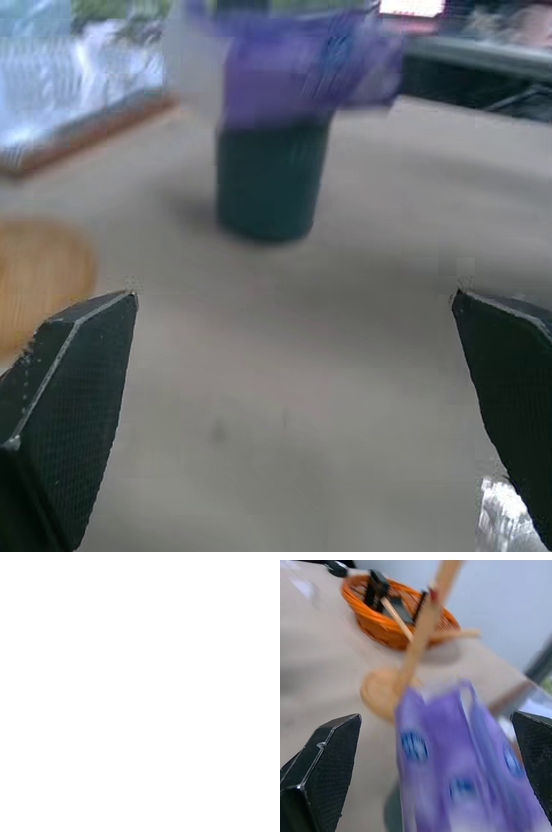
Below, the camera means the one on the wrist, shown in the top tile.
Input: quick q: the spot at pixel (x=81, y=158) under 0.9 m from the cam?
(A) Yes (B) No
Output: A
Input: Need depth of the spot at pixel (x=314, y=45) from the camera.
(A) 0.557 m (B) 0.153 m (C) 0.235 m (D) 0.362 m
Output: C
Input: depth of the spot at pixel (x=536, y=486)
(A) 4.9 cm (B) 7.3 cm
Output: B
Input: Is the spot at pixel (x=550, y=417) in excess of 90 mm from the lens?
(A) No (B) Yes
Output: A
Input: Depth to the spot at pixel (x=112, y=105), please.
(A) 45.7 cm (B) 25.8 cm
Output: A
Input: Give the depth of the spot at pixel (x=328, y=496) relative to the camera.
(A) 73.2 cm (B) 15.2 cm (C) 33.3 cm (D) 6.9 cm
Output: B
